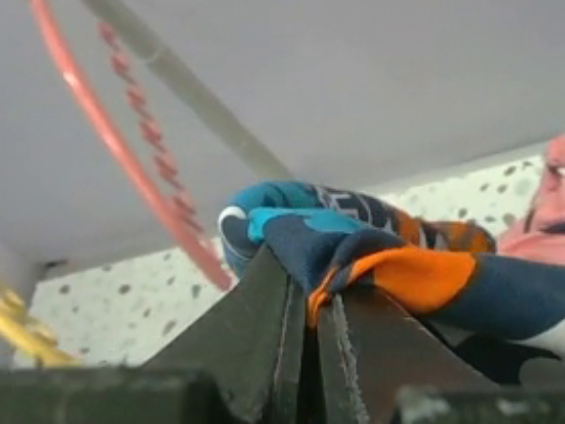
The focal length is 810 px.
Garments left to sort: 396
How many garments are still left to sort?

There are 396 garments left to sort.

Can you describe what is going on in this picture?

A gripper is holding a piece of multicoloured fabric between its dark jaws. Behind it are a plain greyish wall and a pale speckled surface, with coloured plastic hanger-like items to the left and some pink fabric at the right edge.

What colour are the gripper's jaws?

Black or dark grey

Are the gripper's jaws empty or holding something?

They are holding a piece of fabric.

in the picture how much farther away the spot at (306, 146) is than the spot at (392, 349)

Roughly 0.84 m

